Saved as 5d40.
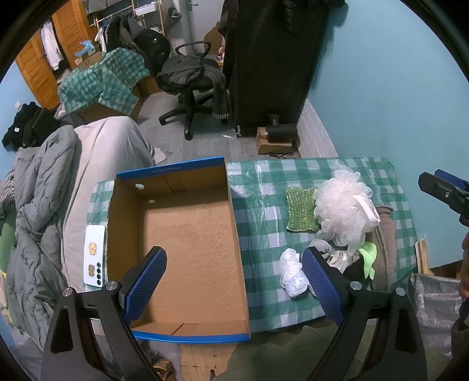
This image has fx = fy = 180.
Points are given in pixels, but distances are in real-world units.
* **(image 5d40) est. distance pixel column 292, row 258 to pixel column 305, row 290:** 7.2 cm
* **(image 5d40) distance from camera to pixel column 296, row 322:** 28.7 cm
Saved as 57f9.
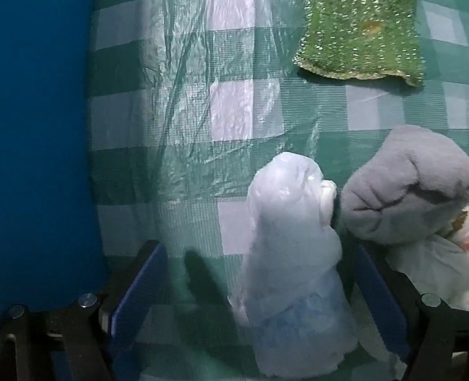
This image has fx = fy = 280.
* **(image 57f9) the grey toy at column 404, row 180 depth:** 9.0 cm
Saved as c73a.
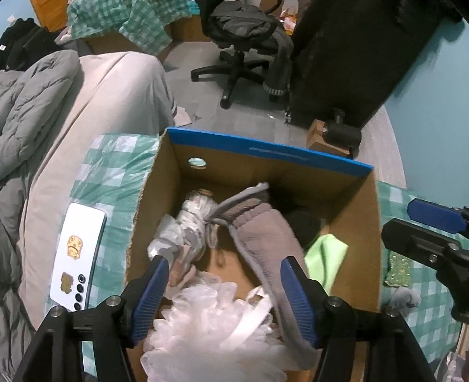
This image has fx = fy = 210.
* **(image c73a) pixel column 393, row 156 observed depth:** 77.3 cm
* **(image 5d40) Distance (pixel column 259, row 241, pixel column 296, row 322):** 19.5 cm
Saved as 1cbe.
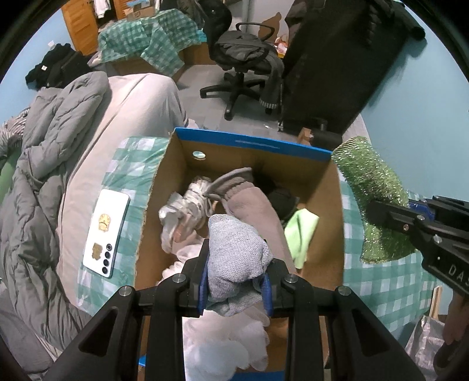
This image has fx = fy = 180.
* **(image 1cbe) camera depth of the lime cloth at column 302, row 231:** 24.4 cm
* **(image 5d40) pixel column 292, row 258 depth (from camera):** 33.5 cm
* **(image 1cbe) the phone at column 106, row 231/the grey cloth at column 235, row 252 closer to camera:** The grey cloth
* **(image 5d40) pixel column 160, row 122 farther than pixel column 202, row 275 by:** 104.6 cm
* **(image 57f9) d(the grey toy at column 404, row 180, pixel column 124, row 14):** 15.4 cm
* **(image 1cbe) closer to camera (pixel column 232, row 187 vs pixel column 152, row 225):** Pixel column 152, row 225
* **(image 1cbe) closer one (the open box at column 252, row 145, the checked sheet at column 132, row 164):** The open box
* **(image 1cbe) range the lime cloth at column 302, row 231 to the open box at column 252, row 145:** 14.0 cm
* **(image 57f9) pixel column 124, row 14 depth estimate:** 11.6 cm
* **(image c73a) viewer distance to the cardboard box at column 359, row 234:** 20.4 cm
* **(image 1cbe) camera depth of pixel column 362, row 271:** 26.6 cm
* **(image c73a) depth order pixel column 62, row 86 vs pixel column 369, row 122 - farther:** Pixel column 369, row 122
